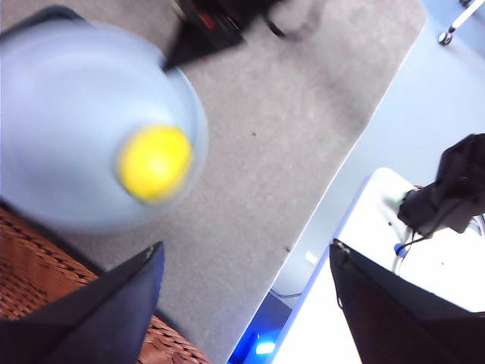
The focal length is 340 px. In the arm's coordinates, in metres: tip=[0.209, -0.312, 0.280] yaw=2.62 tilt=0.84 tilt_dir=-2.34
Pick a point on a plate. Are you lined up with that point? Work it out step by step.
Plate: pixel (53, 136)
Going straight down, the gripper lands at: (182, 314)
Gap right in the picture ≈ -0.129 m
Gap up in the picture ≈ 0.132 m
Picture right, in the arm's axes = (cos(yaw), sin(yaw)) = (cos(2.62), sin(2.62)) = (-0.867, 0.498)
Picture up, in the arm's axes = (-sin(yaw), cos(yaw)) = (-0.498, -0.867)
Move = gap right × picture right + gap up × picture up = -0.129 × (-0.867, 0.498) + 0.132 × (-0.498, -0.867) = (0.046, -0.179) m
Goal = tip + move = (0.209, -0.312) + (0.046, -0.179) = (0.255, -0.491) m
Distance to move = √(0.046² + (-0.179)²) = 0.185 m
Lined up (within 0.02 m)? 0.185 ≥ 0.02, so no
